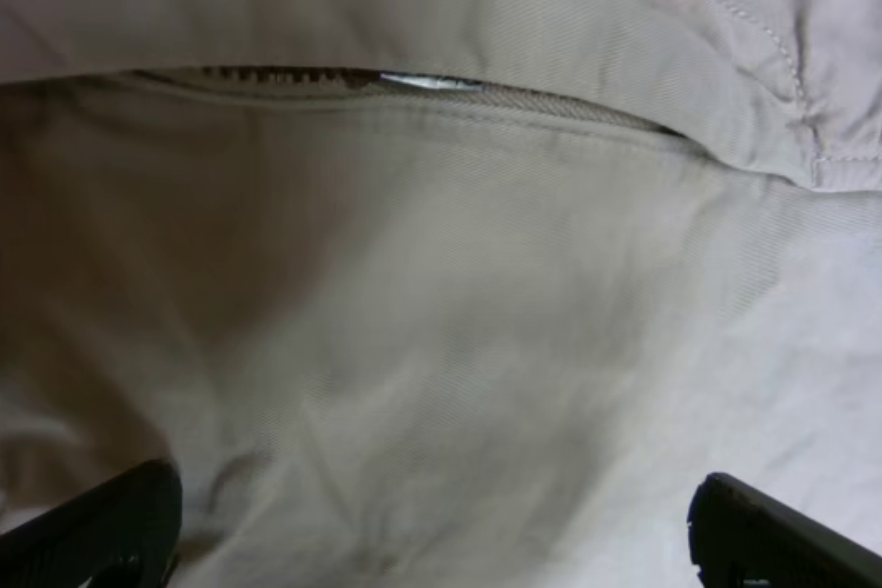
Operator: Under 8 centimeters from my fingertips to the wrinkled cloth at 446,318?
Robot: yes
